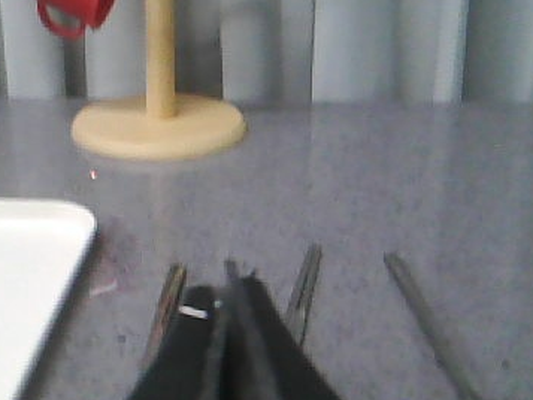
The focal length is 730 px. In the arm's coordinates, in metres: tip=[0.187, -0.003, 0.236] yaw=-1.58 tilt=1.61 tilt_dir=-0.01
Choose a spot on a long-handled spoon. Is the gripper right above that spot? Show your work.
Long-handled spoon: pixel (442, 354)
Spot straight below the gripper: below the picture
Offset right in the picture ≈ 0.091 m
Offset up in the picture ≈ 0.187 m
Picture right, in the arm's axes = (cos(yaw), sin(yaw)) = (cos(-1.58), sin(-1.58)) = (-0.009, -1.000)
Picture up, in the arm's axes = (-sin(yaw), cos(yaw)) = (1.000, -0.009)
Move = offset right × picture right + offset up × picture up = 0.091 × (-0.009, -1.000) + 0.187 × (1.000, -0.009) = (0.186, -0.093) m
New position = tip + move = (0.187, -0.003) + (0.186, -0.093) = (0.373, -0.096) m
Length of the move = √(0.186² + (-0.093)²) = 0.208 m
Lined up (within 0.02 m)? 0.208 ≥ 0.02, so no
